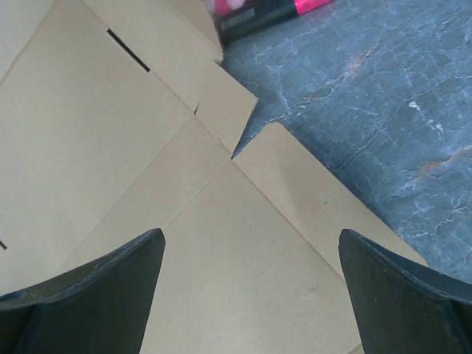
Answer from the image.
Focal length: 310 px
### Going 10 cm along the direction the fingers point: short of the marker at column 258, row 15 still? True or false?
True

